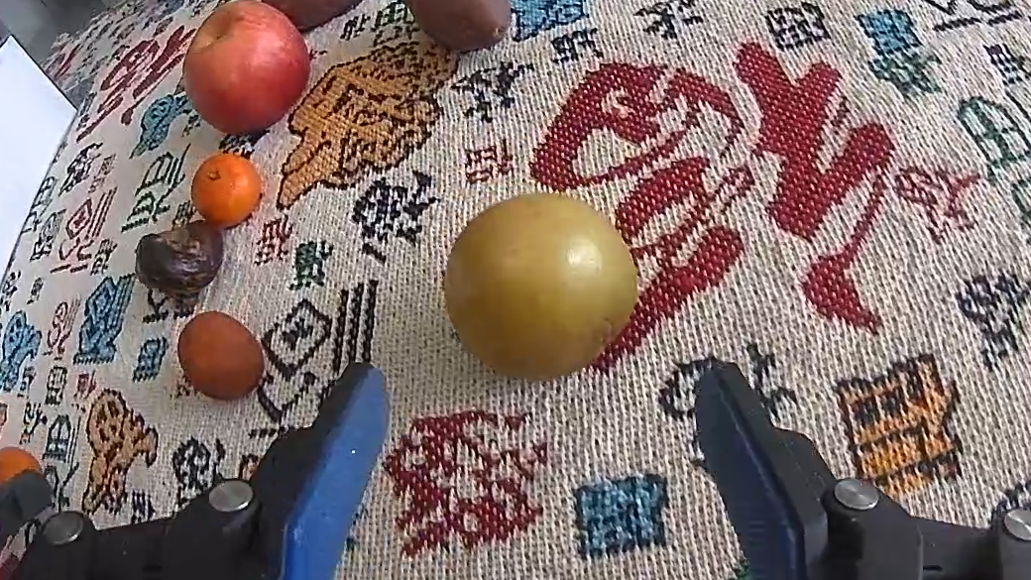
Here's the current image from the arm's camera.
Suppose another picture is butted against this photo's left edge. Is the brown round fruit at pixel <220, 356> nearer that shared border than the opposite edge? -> yes
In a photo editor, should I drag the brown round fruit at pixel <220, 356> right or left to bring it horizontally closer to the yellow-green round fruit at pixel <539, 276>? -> right
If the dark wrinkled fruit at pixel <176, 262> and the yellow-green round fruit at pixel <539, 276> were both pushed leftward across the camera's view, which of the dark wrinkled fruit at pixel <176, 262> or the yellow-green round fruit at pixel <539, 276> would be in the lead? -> the dark wrinkled fruit
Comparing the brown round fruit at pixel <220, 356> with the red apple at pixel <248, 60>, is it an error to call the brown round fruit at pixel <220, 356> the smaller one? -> no
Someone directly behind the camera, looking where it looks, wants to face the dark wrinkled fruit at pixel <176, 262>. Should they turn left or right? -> left
